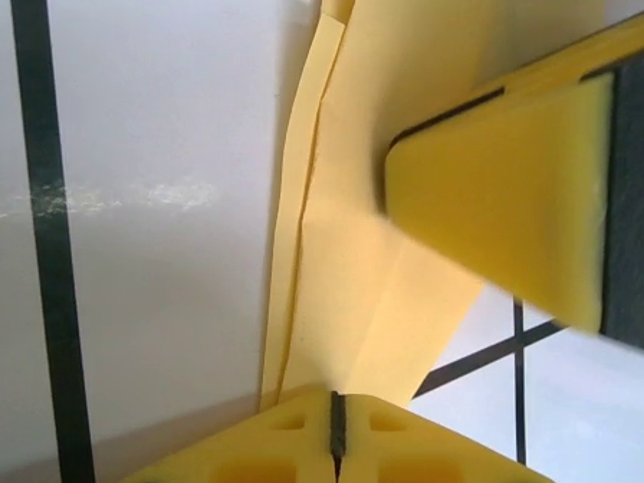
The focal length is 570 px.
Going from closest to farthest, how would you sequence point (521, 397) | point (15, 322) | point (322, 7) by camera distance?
point (15, 322)
point (322, 7)
point (521, 397)

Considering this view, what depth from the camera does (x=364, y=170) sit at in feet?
0.326

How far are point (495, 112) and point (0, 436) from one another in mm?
77

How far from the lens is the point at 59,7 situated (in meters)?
0.067

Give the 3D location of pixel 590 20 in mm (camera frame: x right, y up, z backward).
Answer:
(72, 59, -148)

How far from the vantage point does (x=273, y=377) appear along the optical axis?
91 millimetres

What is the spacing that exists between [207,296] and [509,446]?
0.091 m

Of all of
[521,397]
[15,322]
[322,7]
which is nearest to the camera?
[15,322]

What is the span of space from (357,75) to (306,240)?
30 millimetres

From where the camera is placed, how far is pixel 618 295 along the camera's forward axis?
0.245 feet

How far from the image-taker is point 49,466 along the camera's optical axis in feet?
0.234

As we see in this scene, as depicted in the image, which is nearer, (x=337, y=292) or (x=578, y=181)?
(x=578, y=181)

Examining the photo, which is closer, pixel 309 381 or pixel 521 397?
pixel 309 381

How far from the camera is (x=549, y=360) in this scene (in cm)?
14.6

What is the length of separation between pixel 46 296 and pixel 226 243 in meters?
0.025

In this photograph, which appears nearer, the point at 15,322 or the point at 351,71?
the point at 15,322

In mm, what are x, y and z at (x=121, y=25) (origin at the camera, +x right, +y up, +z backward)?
(-26, 28, -72)

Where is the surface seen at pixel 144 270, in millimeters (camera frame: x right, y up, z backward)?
(-24, -4, -77)

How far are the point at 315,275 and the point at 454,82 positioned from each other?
0.166 feet

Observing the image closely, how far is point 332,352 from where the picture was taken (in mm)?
98

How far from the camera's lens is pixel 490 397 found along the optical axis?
5.14 inches

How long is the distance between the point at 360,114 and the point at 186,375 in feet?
0.168

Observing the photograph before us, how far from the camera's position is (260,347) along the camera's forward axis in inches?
3.53
